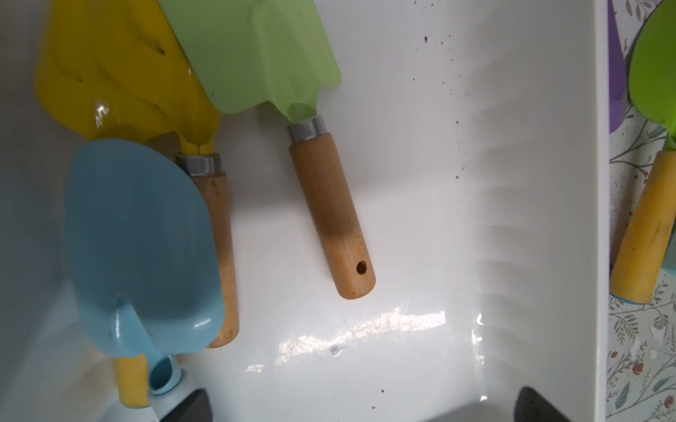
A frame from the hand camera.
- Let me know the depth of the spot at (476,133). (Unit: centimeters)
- ~18.0 centimeters
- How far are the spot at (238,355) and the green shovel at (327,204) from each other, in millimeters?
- ~96 millimeters
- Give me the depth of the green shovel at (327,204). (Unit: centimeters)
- ~14.6 centimeters
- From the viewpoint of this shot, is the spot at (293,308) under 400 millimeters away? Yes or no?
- Yes
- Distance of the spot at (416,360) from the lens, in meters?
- ~0.191 meters
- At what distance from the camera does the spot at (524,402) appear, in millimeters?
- ~83 millimeters
